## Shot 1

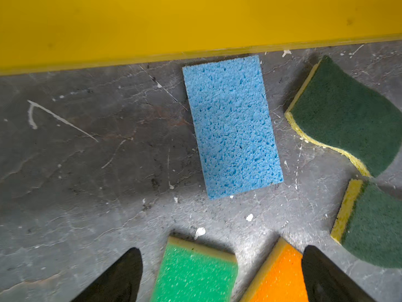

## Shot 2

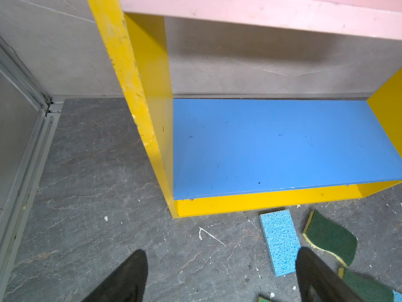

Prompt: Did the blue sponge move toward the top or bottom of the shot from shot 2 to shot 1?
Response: Top

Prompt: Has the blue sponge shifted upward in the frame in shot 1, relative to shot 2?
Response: Yes

